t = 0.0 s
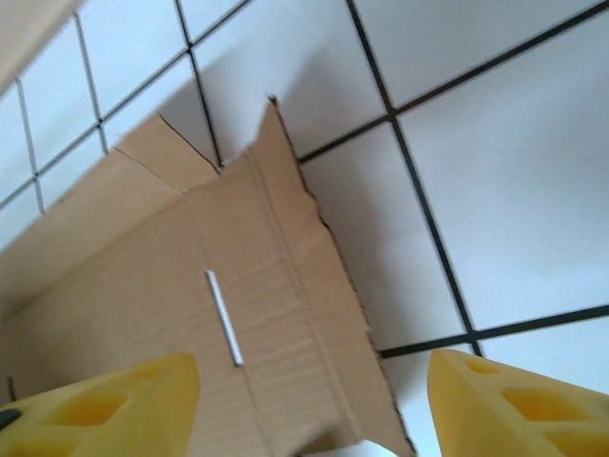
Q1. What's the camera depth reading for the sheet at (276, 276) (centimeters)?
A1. 19.8cm

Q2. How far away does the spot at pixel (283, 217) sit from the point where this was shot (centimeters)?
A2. 19.6cm

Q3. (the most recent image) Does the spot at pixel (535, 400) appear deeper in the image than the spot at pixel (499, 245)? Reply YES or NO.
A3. NO

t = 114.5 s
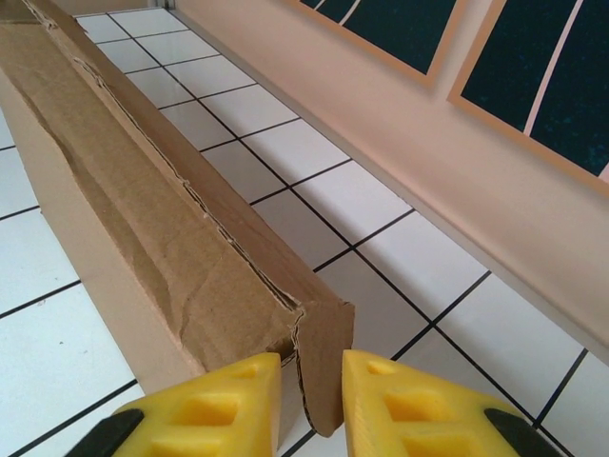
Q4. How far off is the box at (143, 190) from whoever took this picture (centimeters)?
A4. 14.8cm

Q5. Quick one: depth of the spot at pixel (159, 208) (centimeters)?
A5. 14.2cm

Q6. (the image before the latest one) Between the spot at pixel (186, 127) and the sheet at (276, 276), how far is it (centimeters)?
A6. 11.1cm

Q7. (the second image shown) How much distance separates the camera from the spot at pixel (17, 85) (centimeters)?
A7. 18.9cm

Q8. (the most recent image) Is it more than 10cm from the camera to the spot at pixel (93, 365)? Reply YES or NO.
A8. YES

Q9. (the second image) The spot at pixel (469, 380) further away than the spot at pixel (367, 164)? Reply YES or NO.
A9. NO

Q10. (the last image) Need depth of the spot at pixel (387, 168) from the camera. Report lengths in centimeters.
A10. 45.6cm

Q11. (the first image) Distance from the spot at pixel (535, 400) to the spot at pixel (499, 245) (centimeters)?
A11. 8.7cm

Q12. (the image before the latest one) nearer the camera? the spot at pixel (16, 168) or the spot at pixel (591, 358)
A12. the spot at pixel (591, 358)

